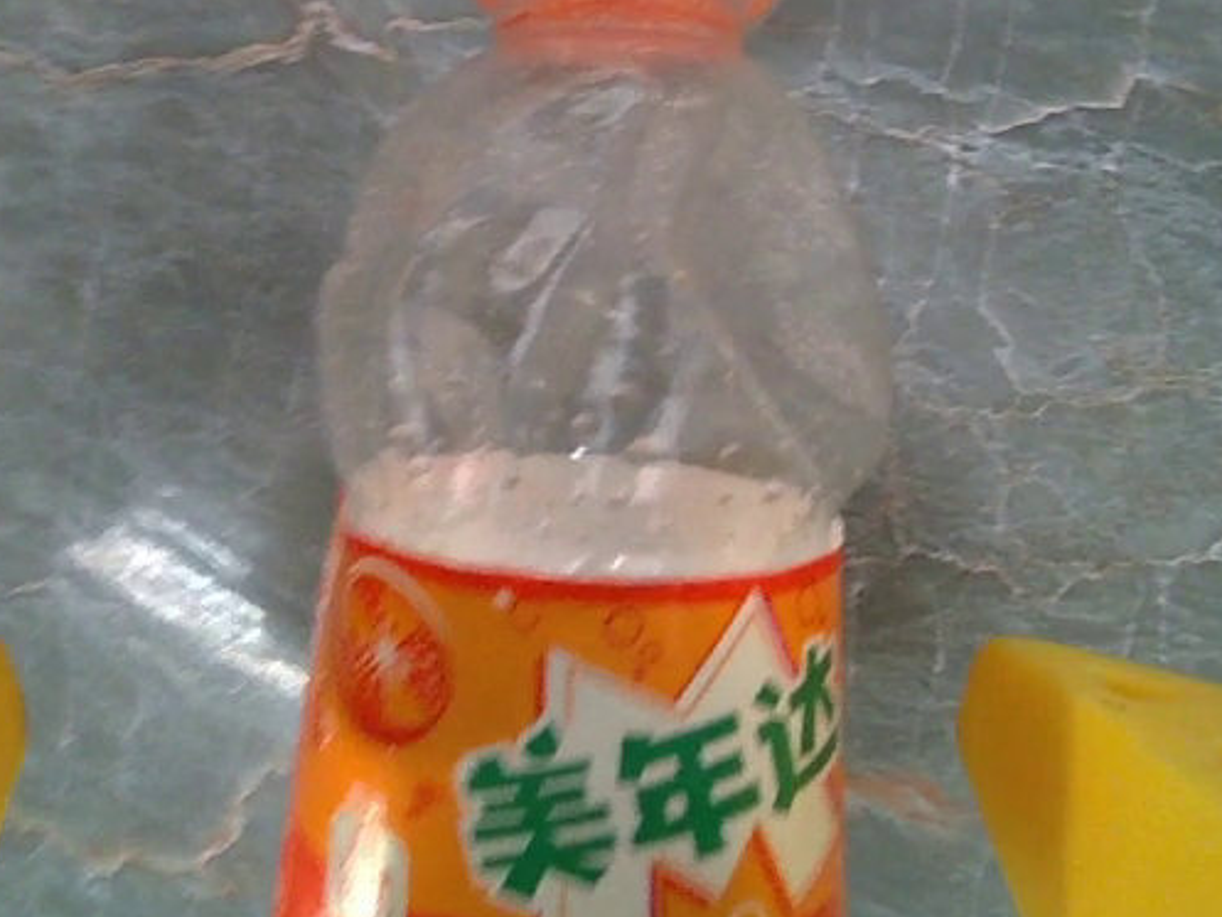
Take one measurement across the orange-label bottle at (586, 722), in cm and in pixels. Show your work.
Physical size ≈ 4.7 cm
Endpoints: (303, 722), (842, 722)
Size in pixels = 842 - 303 = 539 px
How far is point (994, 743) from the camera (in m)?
0.089
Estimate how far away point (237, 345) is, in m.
0.136
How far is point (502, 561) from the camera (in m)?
0.073
